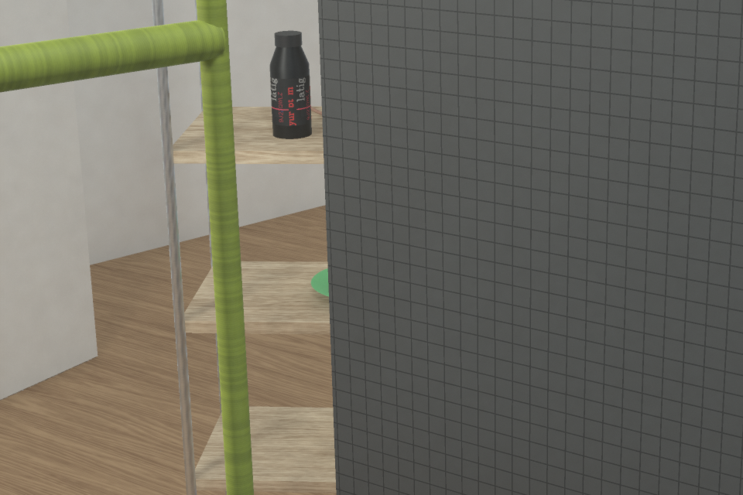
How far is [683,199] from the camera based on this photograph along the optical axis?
71.9 centimetres

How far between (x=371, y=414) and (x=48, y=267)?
7.651 feet

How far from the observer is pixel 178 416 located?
2.976 m

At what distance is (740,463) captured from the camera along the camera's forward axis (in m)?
0.739

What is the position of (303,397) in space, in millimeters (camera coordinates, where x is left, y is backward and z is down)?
(132, -3046, 291)

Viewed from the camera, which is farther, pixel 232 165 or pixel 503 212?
pixel 503 212

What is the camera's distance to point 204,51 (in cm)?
50.3

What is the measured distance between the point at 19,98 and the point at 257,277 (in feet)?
4.096

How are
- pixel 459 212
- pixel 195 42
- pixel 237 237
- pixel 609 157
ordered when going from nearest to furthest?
pixel 195 42, pixel 237 237, pixel 609 157, pixel 459 212

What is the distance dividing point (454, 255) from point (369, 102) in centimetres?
9.1

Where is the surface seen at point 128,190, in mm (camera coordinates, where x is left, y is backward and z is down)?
(599, -3861, -140)

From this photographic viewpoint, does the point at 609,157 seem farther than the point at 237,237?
Yes

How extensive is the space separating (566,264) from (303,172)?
344.9 cm

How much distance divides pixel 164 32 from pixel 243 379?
5.01 inches

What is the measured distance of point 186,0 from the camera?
12.601 ft

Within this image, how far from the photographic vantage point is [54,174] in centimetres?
308.2

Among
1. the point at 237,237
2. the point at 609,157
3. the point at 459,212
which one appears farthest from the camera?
the point at 459,212

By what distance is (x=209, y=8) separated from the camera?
1.652 feet

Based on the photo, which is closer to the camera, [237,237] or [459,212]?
[237,237]

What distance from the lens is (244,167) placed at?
13.353 feet

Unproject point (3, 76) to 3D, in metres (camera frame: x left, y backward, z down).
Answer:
(0.107, -0.456, -0.050)

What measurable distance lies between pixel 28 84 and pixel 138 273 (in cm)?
334.0

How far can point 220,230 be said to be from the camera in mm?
527
